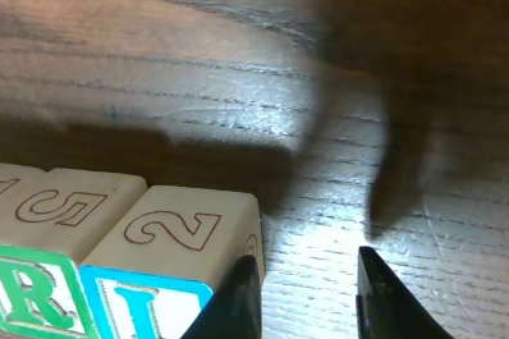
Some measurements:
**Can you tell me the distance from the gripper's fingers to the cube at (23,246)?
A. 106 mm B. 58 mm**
B

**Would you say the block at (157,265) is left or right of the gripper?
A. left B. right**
A

